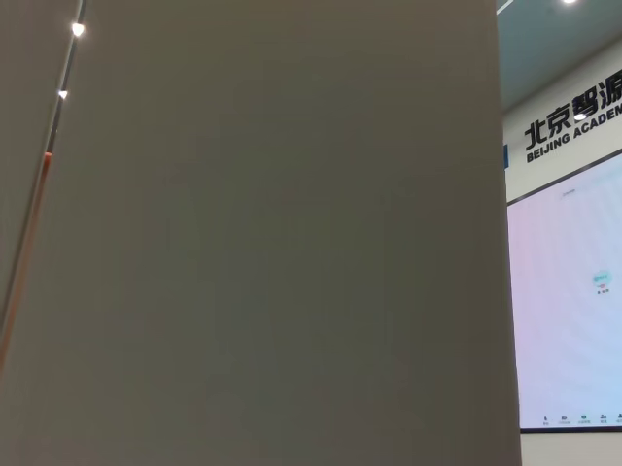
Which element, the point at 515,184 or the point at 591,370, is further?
the point at 515,184

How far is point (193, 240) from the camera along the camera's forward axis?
0.416 metres

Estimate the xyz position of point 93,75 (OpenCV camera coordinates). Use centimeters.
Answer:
(-15.9, -11.4, 42.2)

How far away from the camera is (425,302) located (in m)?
0.479

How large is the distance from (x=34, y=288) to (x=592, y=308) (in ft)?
18.428

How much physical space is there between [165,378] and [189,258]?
8.2cm

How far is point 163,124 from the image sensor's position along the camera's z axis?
43.2cm

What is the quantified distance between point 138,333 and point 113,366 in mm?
25

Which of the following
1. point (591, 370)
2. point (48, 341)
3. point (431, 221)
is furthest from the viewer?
point (591, 370)

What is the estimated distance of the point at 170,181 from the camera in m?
0.422

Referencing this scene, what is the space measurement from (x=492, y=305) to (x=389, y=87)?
212 mm

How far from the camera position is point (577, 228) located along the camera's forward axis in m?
5.478

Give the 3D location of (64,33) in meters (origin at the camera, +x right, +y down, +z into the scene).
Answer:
(-0.180, -0.143, 0.422)

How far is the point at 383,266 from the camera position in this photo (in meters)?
0.473

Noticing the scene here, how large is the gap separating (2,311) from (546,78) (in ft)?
20.983

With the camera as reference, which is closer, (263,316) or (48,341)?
(48,341)

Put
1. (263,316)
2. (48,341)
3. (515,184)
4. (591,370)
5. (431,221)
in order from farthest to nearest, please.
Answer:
(515,184) > (591,370) > (431,221) > (263,316) > (48,341)

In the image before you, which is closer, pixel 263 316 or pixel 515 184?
pixel 263 316

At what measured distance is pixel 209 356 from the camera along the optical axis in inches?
15.63

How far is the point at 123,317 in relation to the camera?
382mm

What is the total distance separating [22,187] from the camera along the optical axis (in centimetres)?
38.0

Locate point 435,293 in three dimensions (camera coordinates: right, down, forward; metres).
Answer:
(0.098, 0.049, 0.486)

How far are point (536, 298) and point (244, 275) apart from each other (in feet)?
19.169
